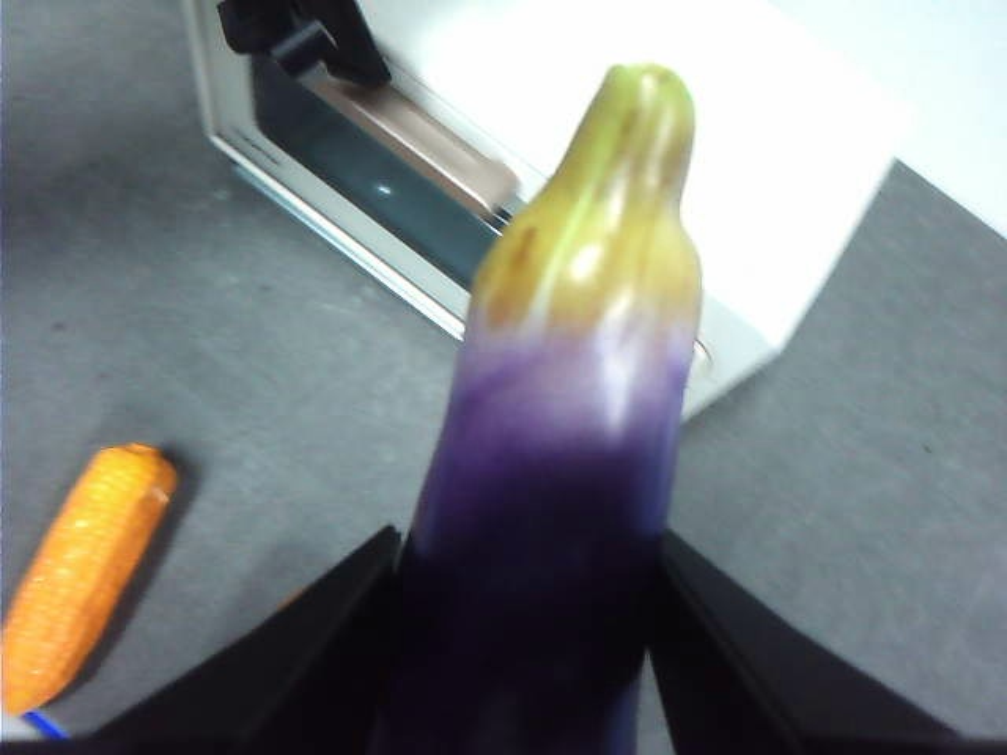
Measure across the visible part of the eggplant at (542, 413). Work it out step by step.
True span ≈ 3.2 cm
Opposite edges: (449, 399), (676, 434)
Span in the image = √((676 − 449)² + (434 − 399)²) = 230 px
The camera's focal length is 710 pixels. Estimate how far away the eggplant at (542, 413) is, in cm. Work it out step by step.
Depth = focal length × true span / span in the image = 710 × 3.2 / 230 = 9.9 cm
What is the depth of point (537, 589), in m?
0.09
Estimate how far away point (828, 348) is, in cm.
58.6
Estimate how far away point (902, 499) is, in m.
0.54
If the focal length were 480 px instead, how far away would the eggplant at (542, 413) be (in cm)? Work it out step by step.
Depth = focal length × true span / span in the image = 480 × 3.2 / 230 = 6.7 cm
